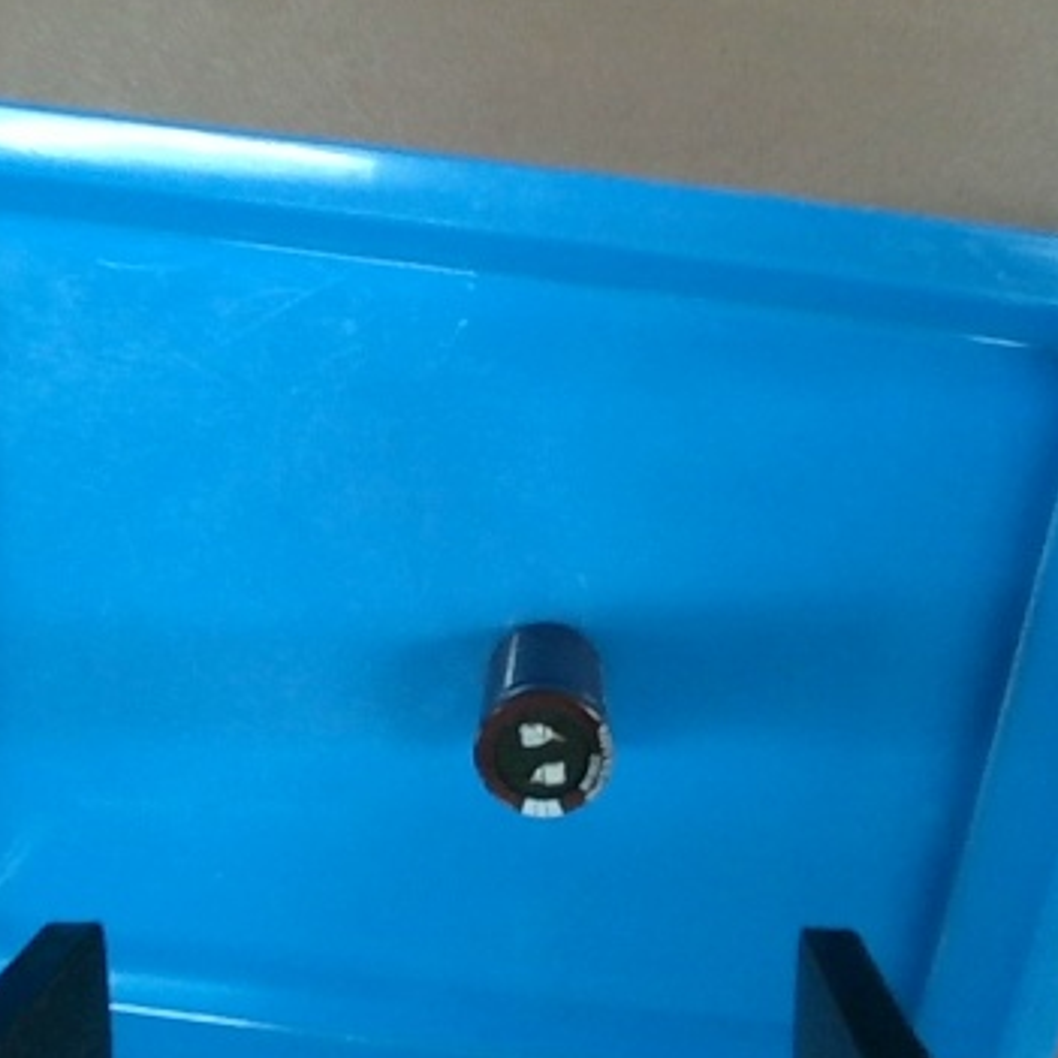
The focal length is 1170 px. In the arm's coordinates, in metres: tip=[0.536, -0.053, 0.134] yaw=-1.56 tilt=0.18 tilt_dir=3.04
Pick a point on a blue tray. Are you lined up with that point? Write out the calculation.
Blue tray: pixel (158, 462)
Where the gripper would land: (484, 728)
Gap right in the image ≈ -0.080 m
Gap up in the image ≈ 0.052 m
Image right, in the arm's axes = (cos(yaw), sin(yaw)) = (cos(-1.56), sin(-1.56)) = (0.011, -1.000)
Image up, in the arm's axes = (-sin(yaw), cos(yaw)) = (1.000, 0.011)
Move = gap right × image right + gap up × image up = -0.080 × (0.011, -1.000) + 0.052 × (1.000, 0.011) = (0.051, 0.081) m
Goal = tip + move = (0.536, -0.053) + (0.051, 0.081) = (0.587, 0.028) m
Distance to move = √(0.051² + 0.081²) = 0.096 m
Lined up (within 0.02 m)? 0.096 ≥ 0.02, so no
